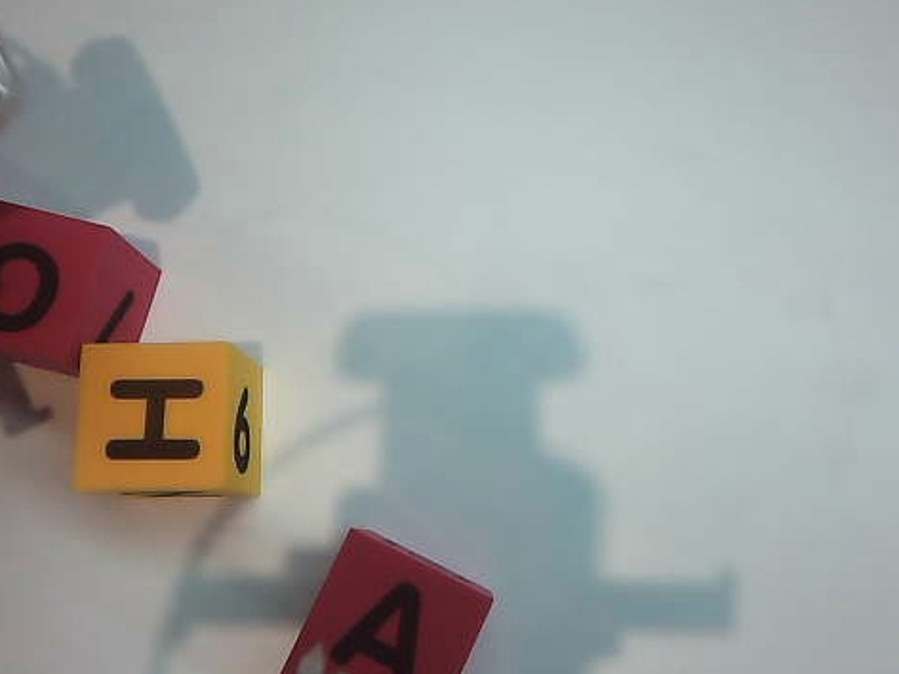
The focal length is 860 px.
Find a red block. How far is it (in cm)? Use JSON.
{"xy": [42, 282], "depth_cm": 29.7}
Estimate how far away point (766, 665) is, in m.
0.305
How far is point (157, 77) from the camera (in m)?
0.365
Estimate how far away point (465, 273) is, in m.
0.340
